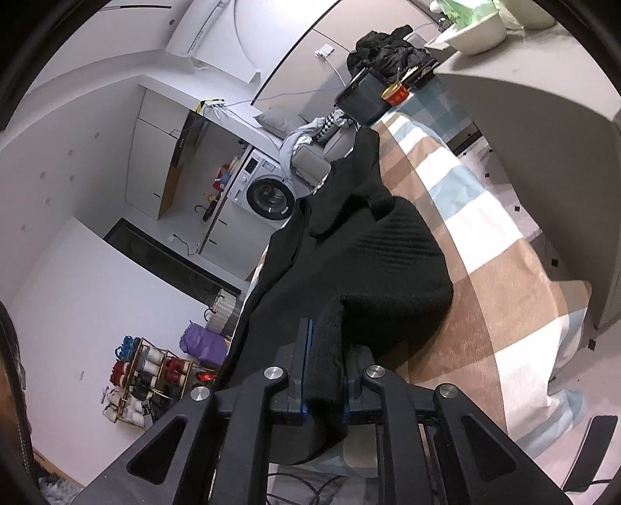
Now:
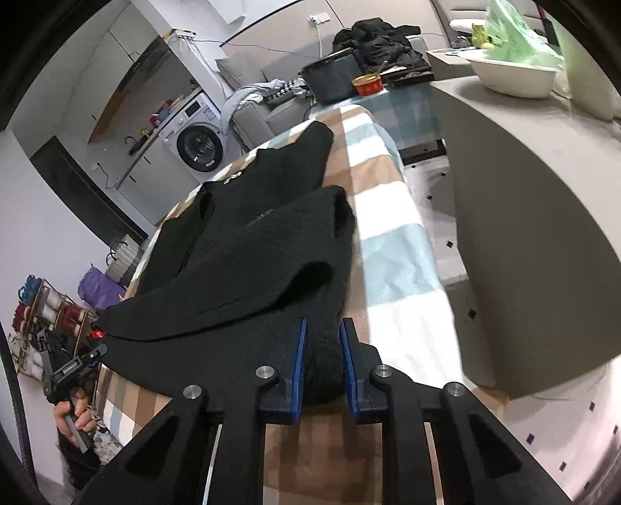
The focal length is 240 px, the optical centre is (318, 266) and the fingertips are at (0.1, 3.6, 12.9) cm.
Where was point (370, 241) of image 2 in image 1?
[434, 188]
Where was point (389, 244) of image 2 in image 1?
[445, 183]
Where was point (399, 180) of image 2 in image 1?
[440, 149]
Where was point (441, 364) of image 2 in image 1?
[502, 230]
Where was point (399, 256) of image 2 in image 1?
[454, 186]
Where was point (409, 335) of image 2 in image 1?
[476, 223]
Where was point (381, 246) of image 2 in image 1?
[441, 187]
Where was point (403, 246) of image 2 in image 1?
[454, 179]
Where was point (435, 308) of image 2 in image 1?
[487, 202]
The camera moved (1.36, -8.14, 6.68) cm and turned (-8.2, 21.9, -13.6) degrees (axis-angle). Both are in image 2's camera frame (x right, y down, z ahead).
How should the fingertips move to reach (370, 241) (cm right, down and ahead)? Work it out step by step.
In image 1: (434, 188)
Lens distortion: too large to triangulate
Depth by eye ~ 19.4 cm
Right of the camera = (x - centre x) * depth / focal length = (370 - 318) * 19.4 / 240 = 4.2 cm
Down from the camera = (y - centre y) * depth / focal length = (241 - 266) * 19.4 / 240 = -2.0 cm
From the fingertips = (right, down, depth) - fingertips = (4.2, -2.0, 19.4) - (0.1, 3.6, 12.9) = (4.1, -5.6, 6.5) cm
Between the fingers? no
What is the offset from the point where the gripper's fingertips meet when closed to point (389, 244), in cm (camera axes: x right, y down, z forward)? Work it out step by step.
In image 1: (445, 183)
Lens distortion: too large to triangulate
Depth by eye ~ 18.4 cm
Right of the camera ~ 5.7 cm
Down from the camera ~ -1.7 cm
From the fingertips = (right, down, depth) - fingertips = (5.7, -1.7, 18.4) - (0.1, 3.6, 12.9) = (5.6, -5.3, 5.5) cm
Between the fingers? no
